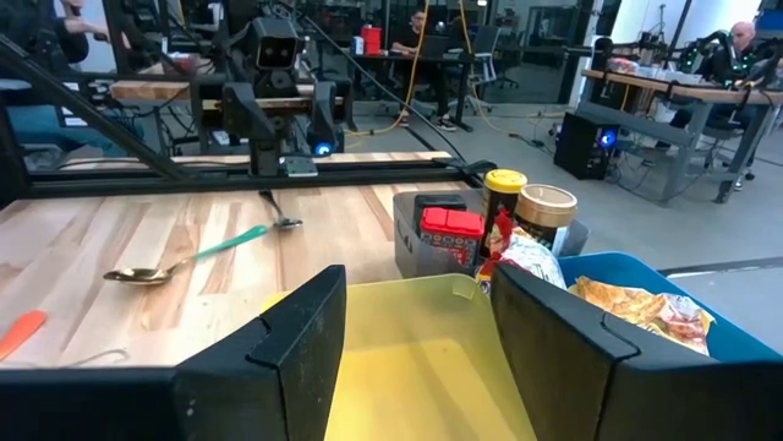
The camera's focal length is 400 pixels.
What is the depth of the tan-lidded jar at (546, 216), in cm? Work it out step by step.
Real size ≈ 5.7 cm
Edge pixels: (516, 204), (568, 226)
Size in pixels = sqrt((568 - 516)^2 + (226 - 204)^2) = 56 px
Distance from the camera = focal length * real size / size in pixels = 400 * 5.7 / 56 = 40.7 cm
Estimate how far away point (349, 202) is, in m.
0.651
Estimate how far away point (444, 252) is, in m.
0.402
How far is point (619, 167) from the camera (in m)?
3.389
